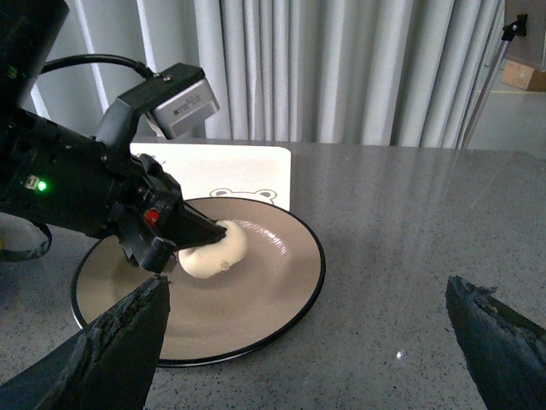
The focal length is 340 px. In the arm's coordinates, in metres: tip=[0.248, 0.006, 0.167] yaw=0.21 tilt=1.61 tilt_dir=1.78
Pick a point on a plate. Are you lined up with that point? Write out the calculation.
Plate: at (255, 308)
Where the gripper would land if lowered vertically: below the picture
Gap right in the picture ≈ -0.028 m
Gap up in the picture ≈ 0.139 m
Picture right, in the arm's axes = (cos(yaw), sin(yaw)) = (cos(0.21), sin(0.21)) = (0.978, 0.208)
Picture up, in the arm's axes = (-sin(yaw), cos(yaw)) = (-0.208, 0.978)
Move = gap right × picture right + gap up × picture up = -0.028 × (0.978, 0.208) + 0.139 × (-0.208, 0.978) = (-0.056, 0.130) m
New position = tip + move = (0.248, 0.006) + (-0.056, 0.130) = (0.192, 0.136) m
Distance to move = √((-0.056)² + 0.130²) = 0.142 m
Lined up (within 0.02 m)? 0.142 ≥ 0.02, so no
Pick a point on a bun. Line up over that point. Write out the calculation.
Bun: at (217, 252)
Where the gripper would land if lowered vertically: below the picture
Gap right in the picture ≈ -0.061 m
Gap up in the picture ≈ 0.169 m
Picture right, in the arm's axes = (cos(yaw), sin(yaw)) = (cos(0.21), sin(0.21)) = (0.978, 0.208)
Picture up, in the arm's axes = (-sin(yaw), cos(yaw)) = (-0.208, 0.978)
Move = gap right × picture right + gap up × picture up = -0.061 × (0.978, 0.208) + 0.169 × (-0.208, 0.978) = (-0.095, 0.153) m
New position = tip + move = (0.248, 0.006) + (-0.095, 0.153) = (0.153, 0.159) m
Distance to move = √((-0.095)² + 0.153²) = 0.180 m
Lined up before moving (within 0.02 m)? 0.180 ≥ 0.02, so no
